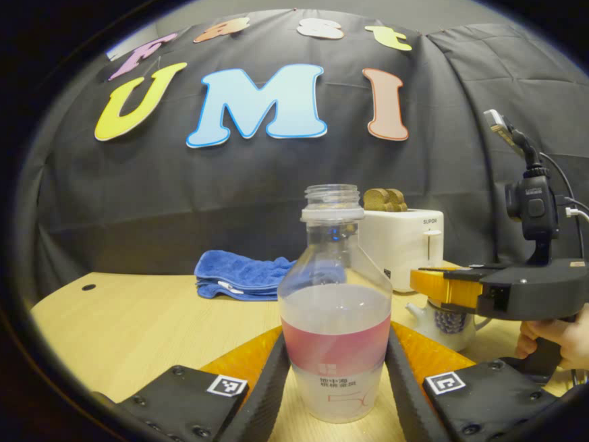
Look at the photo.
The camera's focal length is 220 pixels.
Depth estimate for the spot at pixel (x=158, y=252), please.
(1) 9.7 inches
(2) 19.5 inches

(2) 19.5 inches

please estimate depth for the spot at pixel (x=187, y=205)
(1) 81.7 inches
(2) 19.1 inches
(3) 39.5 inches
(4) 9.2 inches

(2) 19.1 inches

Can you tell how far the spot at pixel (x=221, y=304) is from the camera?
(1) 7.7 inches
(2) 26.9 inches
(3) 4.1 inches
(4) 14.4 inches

(4) 14.4 inches

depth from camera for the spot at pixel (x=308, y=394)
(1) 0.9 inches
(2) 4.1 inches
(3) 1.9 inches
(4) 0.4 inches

(2) 4.1 inches

